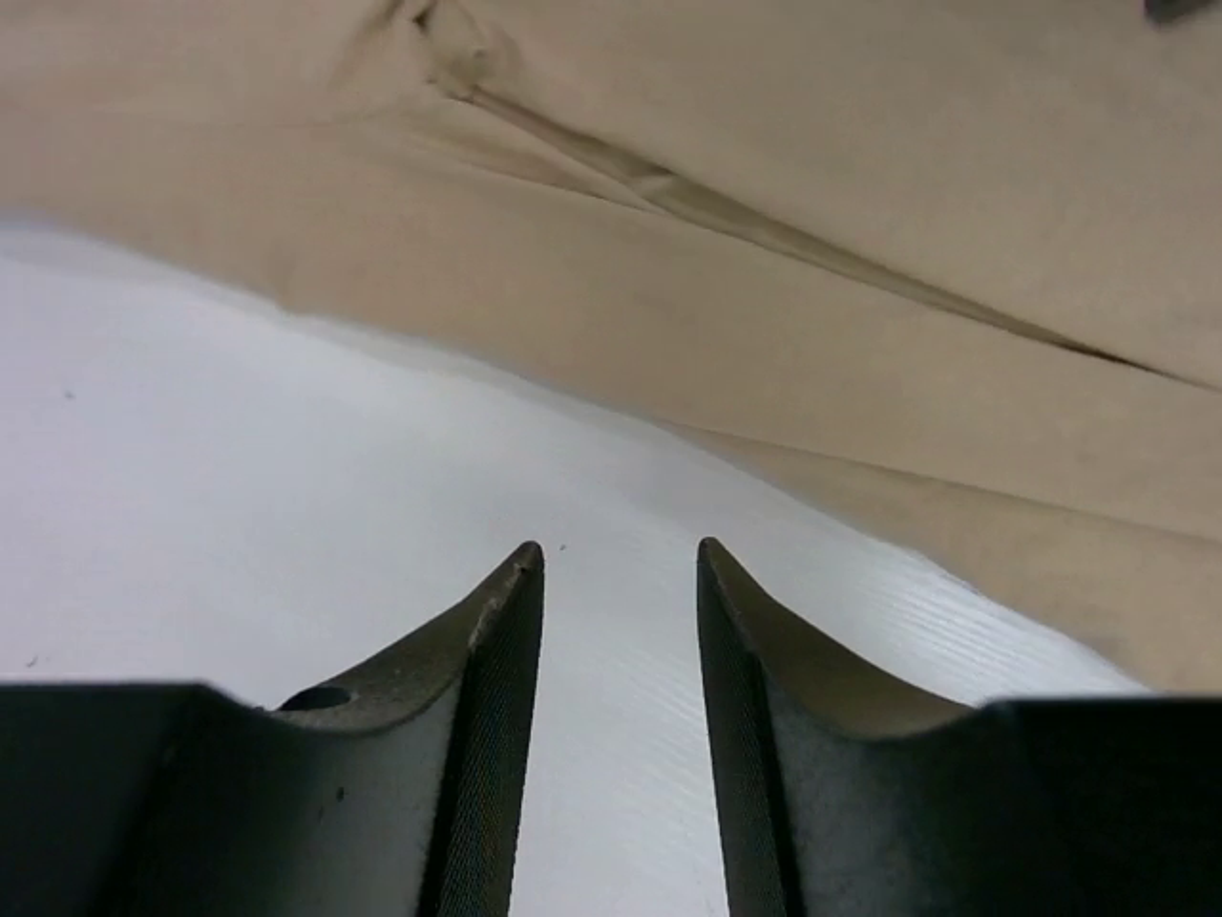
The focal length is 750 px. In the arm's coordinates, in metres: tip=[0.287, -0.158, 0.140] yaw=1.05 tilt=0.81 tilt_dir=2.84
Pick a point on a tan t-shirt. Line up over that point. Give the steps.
Tan t-shirt: pixel (802, 230)
Where the gripper would land: (696, 477)
Offset right in the image ≈ 0.037 m
Offset up in the image ≈ 0.086 m
Image right, in the arm's axes = (cos(yaw), sin(yaw)) = (cos(1.05), sin(1.05)) = (0.498, 0.867)
Image up, in the arm's axes = (-sin(yaw), cos(yaw)) = (-0.867, 0.498)
Move = offset right × image right + offset up × image up = 0.037 × (0.498, 0.867) + 0.086 × (-0.867, 0.498) = (-0.056, 0.075) m
New position = tip + move = (0.287, -0.158) + (-0.056, 0.075) = (0.231, -0.083) m
Length of the move = √((-0.056)² + 0.075²) = 0.094 m
Lined up before the move (within 0.02 m)? 0.094 ≥ 0.02, so no
